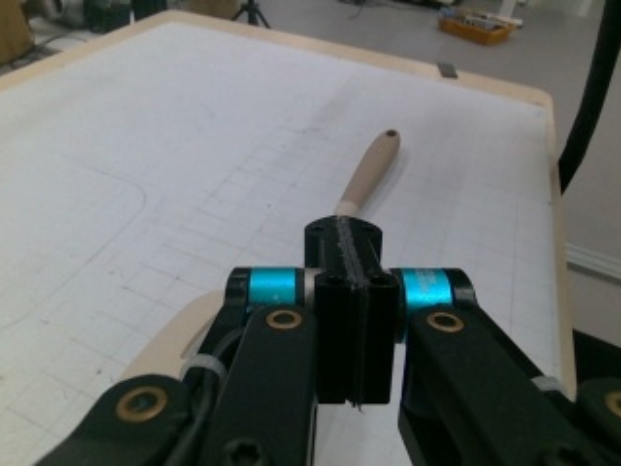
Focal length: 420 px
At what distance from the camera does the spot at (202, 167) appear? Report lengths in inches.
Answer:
13.2
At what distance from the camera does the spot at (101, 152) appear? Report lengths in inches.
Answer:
13.3
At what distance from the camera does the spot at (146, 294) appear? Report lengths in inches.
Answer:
9.4
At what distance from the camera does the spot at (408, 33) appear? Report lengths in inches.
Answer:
105.7
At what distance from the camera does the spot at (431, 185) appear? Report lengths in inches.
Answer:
13.7
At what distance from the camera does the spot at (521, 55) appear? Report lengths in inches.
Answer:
100.8
